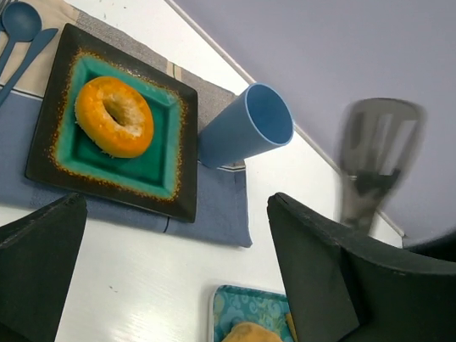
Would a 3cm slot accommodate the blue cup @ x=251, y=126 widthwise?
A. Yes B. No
B
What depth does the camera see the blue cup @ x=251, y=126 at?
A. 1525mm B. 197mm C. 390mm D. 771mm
C
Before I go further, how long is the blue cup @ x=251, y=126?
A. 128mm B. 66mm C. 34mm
A
